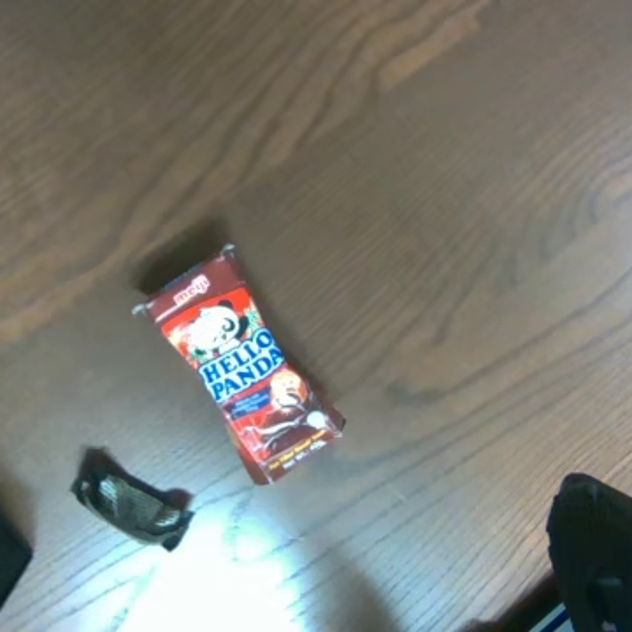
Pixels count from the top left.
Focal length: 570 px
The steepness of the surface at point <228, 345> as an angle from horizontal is 18°.
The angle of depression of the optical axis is 77°.
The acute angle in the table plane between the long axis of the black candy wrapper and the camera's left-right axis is 29°.
